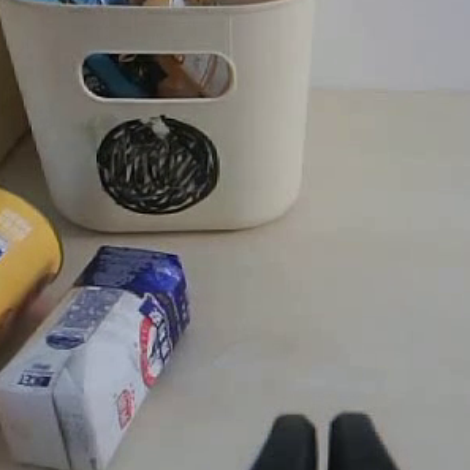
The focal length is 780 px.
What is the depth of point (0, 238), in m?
0.370
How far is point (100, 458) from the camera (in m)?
0.327
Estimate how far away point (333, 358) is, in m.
0.394
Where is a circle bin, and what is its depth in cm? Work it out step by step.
Location: (244, 135)
Opposite edges: (16, 72), (309, 72)
Apparent size = 309 − 16 = 293 px
Actual size ≈ 15.8 cm
Depth = focal length × actual size ÷ apparent size = 780 × 15.8 ÷ 293 = 42.1 cm
